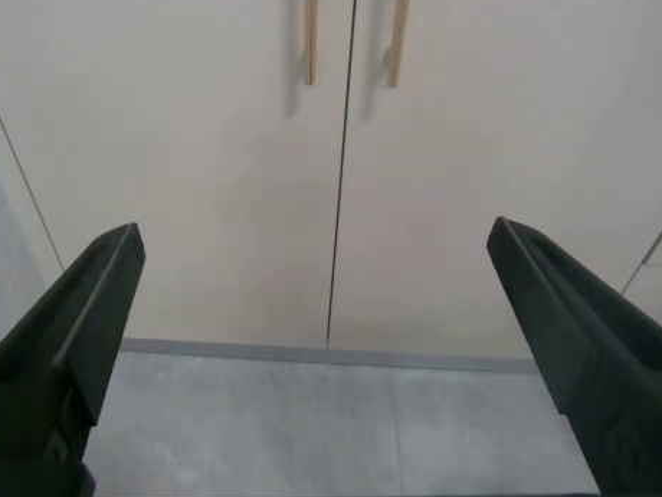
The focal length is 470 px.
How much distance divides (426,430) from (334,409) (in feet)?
0.496

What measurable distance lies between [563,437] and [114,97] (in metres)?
0.814

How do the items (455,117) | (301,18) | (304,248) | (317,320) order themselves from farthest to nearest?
1. (317,320)
2. (304,248)
3. (455,117)
4. (301,18)

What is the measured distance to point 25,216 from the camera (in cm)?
56.9

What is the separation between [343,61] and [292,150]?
0.109 metres

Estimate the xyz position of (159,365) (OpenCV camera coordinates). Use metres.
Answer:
(-0.314, 0.212, 0.810)

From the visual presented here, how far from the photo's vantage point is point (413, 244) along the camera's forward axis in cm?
60.0

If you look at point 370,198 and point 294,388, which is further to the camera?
point 294,388

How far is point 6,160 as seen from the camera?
20.31 inches

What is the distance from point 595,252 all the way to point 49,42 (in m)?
0.663

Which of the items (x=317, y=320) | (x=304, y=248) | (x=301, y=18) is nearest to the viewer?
(x=301, y=18)

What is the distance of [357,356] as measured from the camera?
82.4 centimetres

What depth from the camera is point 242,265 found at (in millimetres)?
625

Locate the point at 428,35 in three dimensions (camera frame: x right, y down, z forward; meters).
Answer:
(0.087, -0.195, 0.439)

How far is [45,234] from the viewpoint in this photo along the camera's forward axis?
23.09 inches

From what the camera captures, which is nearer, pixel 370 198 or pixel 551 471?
pixel 370 198

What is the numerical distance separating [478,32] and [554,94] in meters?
0.103

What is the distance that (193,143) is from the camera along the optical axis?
0.506m

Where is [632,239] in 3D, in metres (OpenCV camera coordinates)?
(0.358, -0.010, 0.590)

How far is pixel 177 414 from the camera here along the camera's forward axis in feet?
2.461

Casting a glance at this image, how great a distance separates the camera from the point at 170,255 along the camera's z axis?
0.611m

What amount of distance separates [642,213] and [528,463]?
0.411 m

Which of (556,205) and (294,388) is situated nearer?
(556,205)
